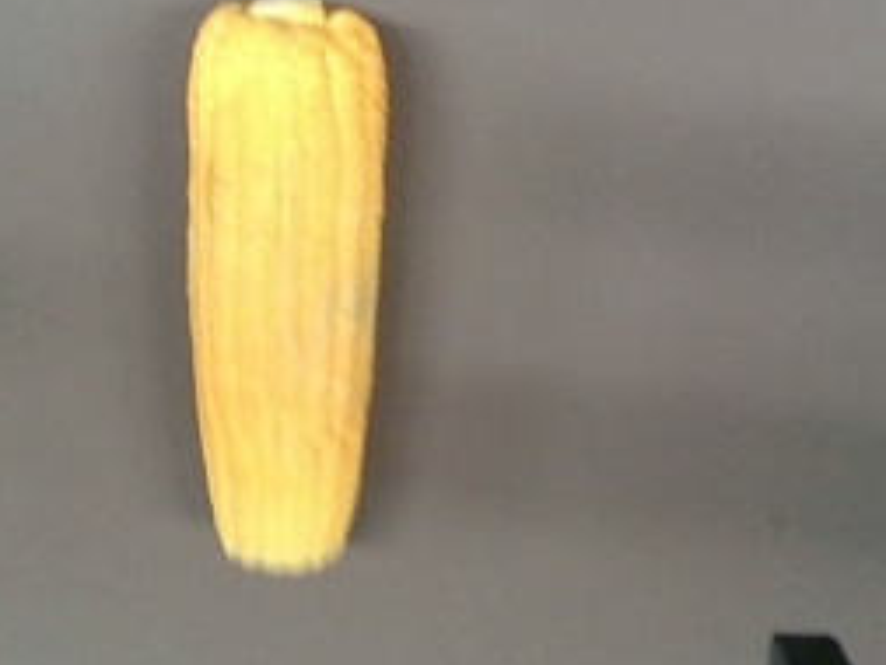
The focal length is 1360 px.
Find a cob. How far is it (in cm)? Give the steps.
Location: (288, 281)
Edge pixels: (187, 283), (379, 283)
Size in pixels = 379 − 187 = 192 px
Actual size ≈ 5.0 cm
Distance from the camera = focal length × actual size ÷ size in pixels = 1360 × 5.0 ÷ 192 = 35.4 cm
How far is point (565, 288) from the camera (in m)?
0.389
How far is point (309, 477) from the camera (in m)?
0.362
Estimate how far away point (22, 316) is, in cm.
39.2
